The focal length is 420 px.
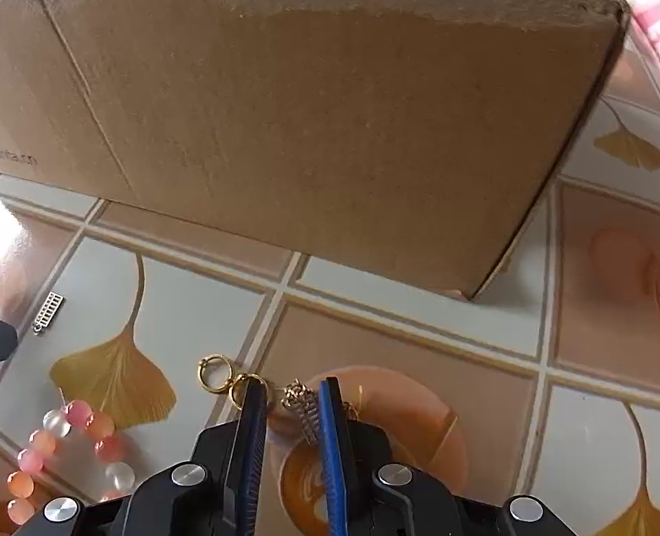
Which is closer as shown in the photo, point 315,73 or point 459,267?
point 315,73

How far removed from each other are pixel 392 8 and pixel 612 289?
0.139 metres

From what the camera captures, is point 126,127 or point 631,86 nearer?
point 126,127

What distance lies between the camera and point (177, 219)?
161mm

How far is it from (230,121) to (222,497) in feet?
0.297

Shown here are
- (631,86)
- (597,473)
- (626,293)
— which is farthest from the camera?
(631,86)

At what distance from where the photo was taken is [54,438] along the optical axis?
112mm

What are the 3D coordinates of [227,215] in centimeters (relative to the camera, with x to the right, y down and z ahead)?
(-3.6, -1.9, 14.7)

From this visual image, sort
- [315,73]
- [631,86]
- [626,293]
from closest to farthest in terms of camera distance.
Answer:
1. [315,73]
2. [626,293]
3. [631,86]

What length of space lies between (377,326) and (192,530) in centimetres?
8.9

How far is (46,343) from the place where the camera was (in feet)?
0.435

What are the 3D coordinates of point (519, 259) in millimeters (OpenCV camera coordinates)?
(73, -4, 152)

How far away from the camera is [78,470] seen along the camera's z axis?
10.9 centimetres

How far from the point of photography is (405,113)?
0.284ft

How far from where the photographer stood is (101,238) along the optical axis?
0.158 m

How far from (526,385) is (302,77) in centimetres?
11.4

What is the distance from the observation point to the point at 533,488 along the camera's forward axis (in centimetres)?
10.8

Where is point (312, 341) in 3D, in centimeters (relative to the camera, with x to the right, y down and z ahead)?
(-0.6, 2.4, 13.5)

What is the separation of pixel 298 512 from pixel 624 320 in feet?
0.452

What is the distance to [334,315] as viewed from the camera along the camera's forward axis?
0.461 feet

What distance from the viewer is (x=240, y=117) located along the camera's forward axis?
102 millimetres

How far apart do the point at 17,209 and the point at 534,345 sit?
237 millimetres
